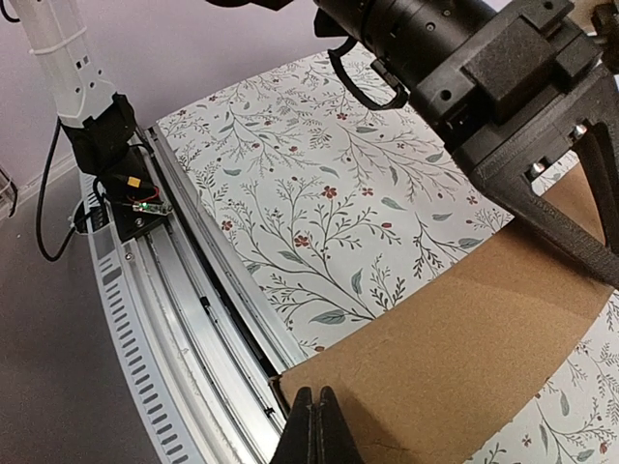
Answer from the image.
How far from the camera would you say pixel (132,79) is? (Unit: mm) Just the number.
507
Range to pixel (574,276)? (Unit: mm) Just the number.
98
Along the viewing direction, how far away is pixel (458,438)? (Unit: mm) Just the number.
77
I need to know: is pixel (438,205) over 200 millimeters from the camera? Write 1 for yes and 0 for no.
1
dist pixel (493,399) to pixel (207,179)? (Unit: mm) Just the number.
417
From where this photo was taken, how far away is pixel (493,399)? (Unit: mm) Just the number.
81
does pixel (235,197) exceed 200 millimeters in distance from the camera
Write 1 for yes and 0 for no.
1
Give me the range from the camera to pixel (207,179). (Unit: mm) Just the number.
429
